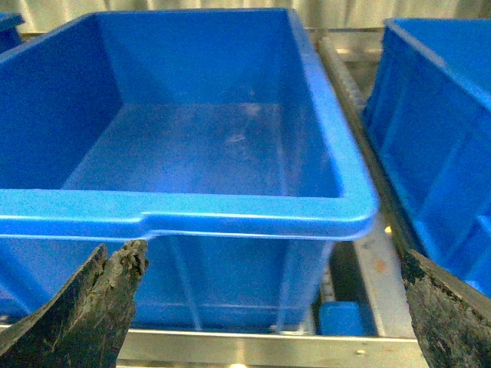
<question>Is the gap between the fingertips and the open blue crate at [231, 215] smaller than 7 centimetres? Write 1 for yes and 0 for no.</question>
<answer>1</answer>
